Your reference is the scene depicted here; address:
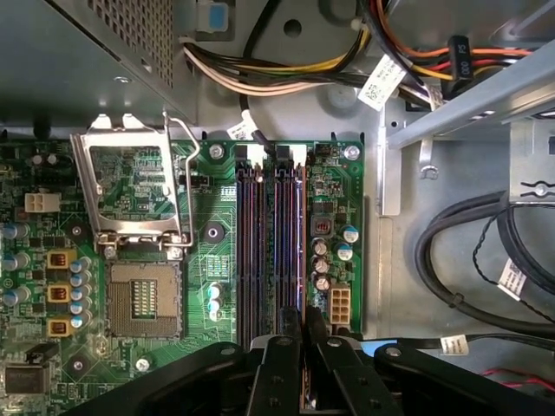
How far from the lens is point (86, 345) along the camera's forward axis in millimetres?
189

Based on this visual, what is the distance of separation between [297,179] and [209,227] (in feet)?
0.179

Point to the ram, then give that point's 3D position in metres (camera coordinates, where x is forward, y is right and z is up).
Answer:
(301, 251), at (0.176, 0.012, -0.021)

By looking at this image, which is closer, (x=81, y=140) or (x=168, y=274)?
(x=81, y=140)

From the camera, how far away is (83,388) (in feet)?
0.623

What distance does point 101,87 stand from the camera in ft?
0.412

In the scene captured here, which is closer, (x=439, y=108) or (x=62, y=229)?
(x=439, y=108)

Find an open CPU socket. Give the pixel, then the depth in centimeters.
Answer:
[143,299], 18.7 centimeters

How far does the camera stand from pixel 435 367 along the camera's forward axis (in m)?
0.096

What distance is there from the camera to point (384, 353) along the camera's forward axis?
105 mm

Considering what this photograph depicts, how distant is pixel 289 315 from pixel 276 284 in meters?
0.031

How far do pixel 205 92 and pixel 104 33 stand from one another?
0.332ft

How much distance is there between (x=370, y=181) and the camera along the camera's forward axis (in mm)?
193

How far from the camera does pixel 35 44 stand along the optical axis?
0.297 ft

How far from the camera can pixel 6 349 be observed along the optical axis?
0.621 ft

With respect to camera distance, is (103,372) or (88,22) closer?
(88,22)

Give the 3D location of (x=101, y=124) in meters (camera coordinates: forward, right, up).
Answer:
(0.158, -0.082, 0.040)

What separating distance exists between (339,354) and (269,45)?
6.45 inches

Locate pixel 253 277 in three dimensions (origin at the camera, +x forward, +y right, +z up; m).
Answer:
(0.181, -0.013, -0.035)
